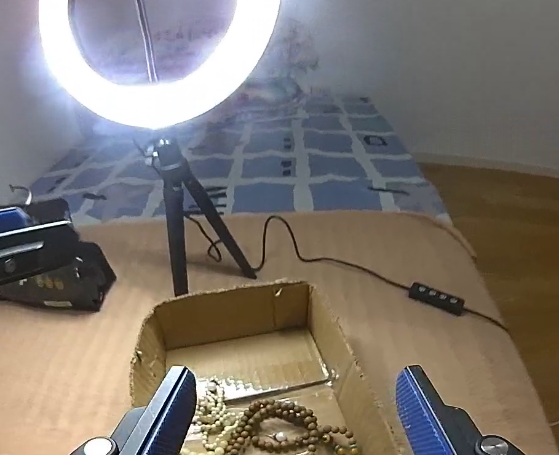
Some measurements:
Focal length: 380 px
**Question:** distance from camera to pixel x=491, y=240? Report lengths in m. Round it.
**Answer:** 1.14 meters

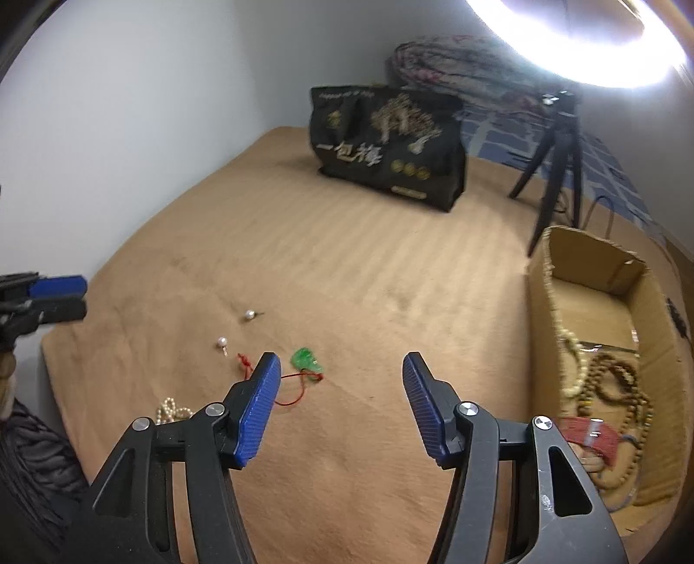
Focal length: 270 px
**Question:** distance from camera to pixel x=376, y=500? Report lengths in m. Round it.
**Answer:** 0.14 meters

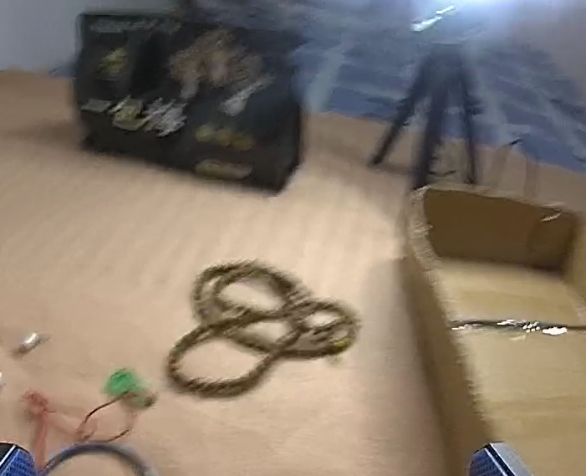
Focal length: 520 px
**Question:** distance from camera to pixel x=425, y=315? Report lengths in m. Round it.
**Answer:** 0.32 meters

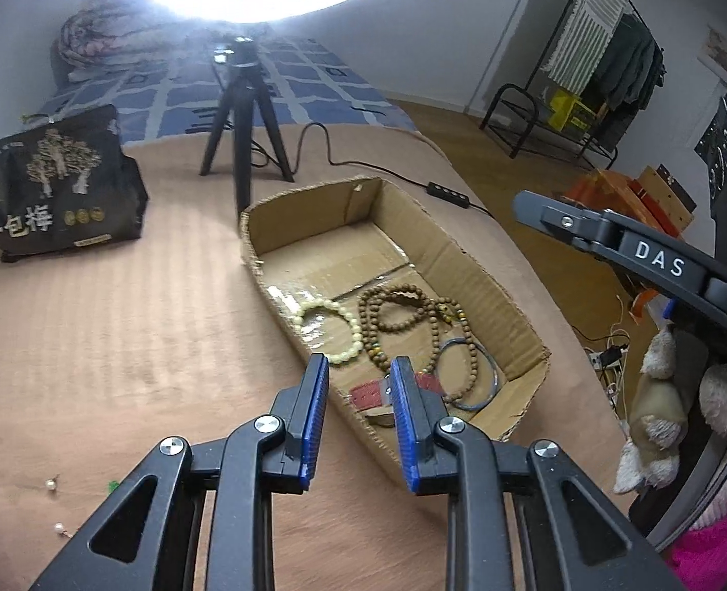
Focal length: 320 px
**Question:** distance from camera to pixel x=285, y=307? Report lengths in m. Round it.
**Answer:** 0.27 meters

